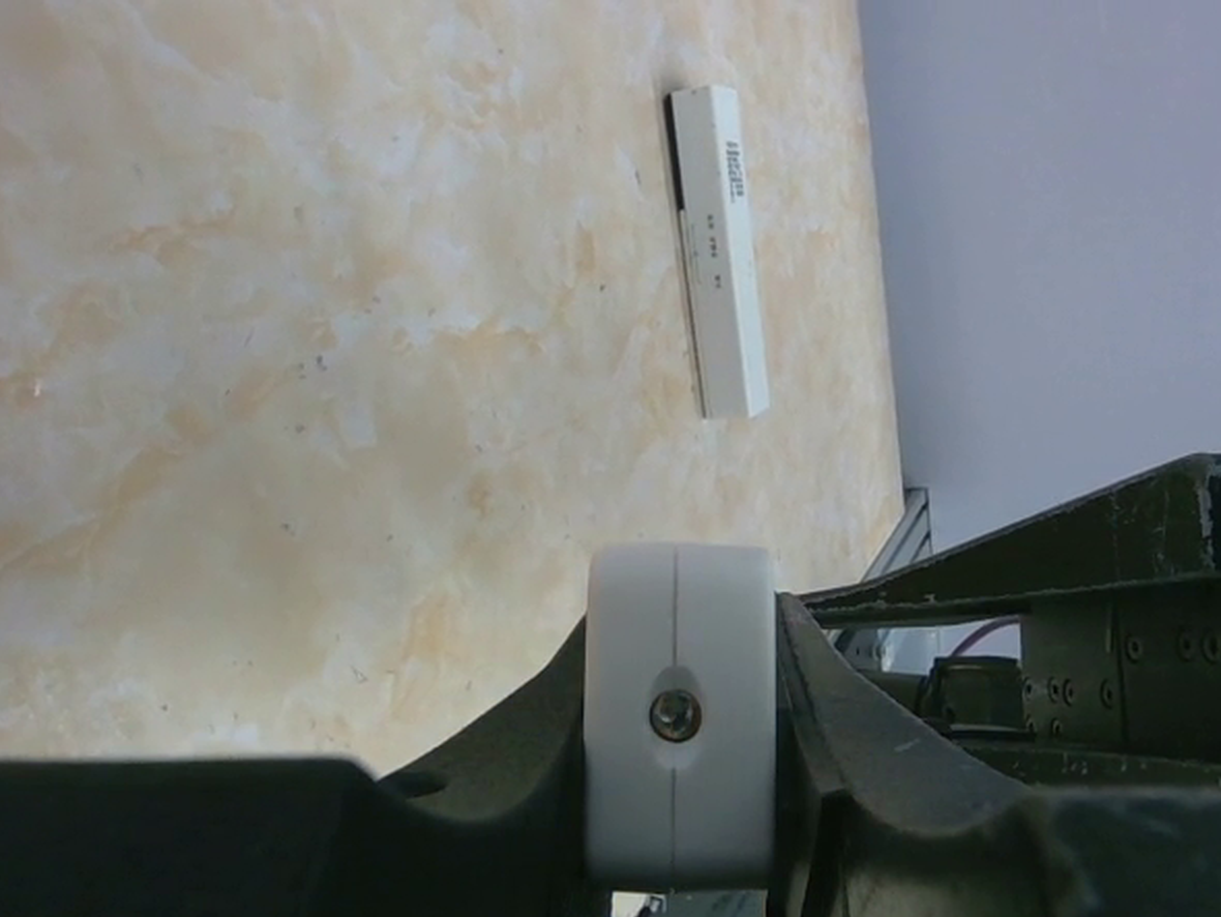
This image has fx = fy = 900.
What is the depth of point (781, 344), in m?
0.534
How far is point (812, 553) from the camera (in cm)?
58.6
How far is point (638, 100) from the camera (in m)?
0.387
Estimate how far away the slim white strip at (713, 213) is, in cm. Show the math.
Real size: about 15.0 cm
Endpoints: (698, 88), (738, 417)
Size in pixels = sqrt((738 - 698)^2 + (417 - 88)^2) = 331 px
Depth = focal length * real size / size in pixels = 900 * 15.0 / 331 = 40.8 cm
